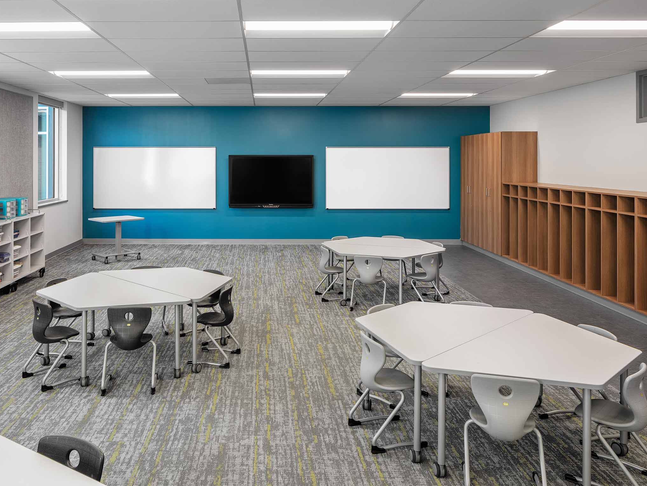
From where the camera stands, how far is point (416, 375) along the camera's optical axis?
130 inches

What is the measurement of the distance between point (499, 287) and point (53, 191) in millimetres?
8521

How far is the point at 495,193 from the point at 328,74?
169 inches

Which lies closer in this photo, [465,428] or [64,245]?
[465,428]

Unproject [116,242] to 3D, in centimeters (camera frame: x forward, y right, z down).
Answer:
(1069, -392, -1)

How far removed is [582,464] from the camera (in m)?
3.01

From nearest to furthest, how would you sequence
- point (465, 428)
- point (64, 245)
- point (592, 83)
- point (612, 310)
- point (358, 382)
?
1. point (465, 428)
2. point (358, 382)
3. point (612, 310)
4. point (592, 83)
5. point (64, 245)

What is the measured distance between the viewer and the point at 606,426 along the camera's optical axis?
303 centimetres

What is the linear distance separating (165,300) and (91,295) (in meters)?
0.67

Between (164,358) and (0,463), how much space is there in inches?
123

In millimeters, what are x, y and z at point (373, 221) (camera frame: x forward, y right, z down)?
(12332, 1099, -483)

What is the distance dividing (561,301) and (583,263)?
2.70 ft

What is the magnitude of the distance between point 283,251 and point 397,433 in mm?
7828

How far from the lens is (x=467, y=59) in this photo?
6357mm

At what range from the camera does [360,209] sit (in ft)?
40.3

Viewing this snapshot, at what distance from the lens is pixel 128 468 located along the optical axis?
3.28 m

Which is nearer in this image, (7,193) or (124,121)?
(7,193)

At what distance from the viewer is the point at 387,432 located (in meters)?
3.74

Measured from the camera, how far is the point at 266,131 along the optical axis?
12.1 metres

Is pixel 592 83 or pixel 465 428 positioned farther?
pixel 592 83

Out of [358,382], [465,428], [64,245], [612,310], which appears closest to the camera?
[465,428]

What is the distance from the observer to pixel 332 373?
15.8ft

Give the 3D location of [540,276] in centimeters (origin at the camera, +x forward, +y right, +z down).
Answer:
(867, 339, 53)
